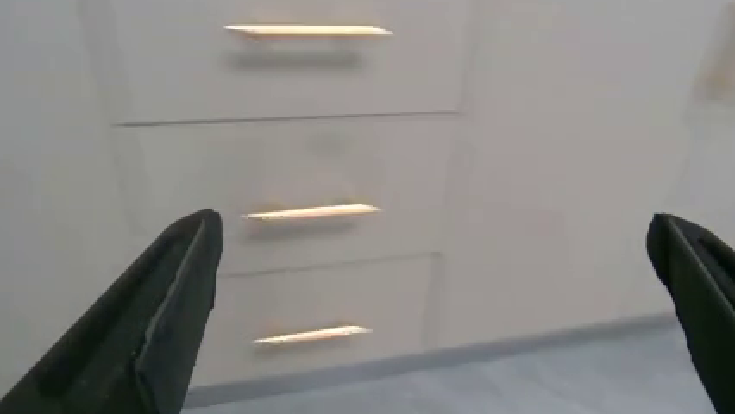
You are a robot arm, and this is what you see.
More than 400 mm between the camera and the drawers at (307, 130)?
yes

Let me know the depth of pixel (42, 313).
750 mm from the camera.

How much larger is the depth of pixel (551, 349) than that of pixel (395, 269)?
My estimate is 215 mm.

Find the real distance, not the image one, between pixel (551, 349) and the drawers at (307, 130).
roughly 695 mm

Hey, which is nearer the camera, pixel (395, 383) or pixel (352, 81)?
That's pixel (352, 81).

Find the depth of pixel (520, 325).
Around 1044 mm.

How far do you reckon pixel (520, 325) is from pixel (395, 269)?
Roughly 327 mm in a straight line.

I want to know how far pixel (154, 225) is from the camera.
Pixel (154, 225) sits about 716 mm away.

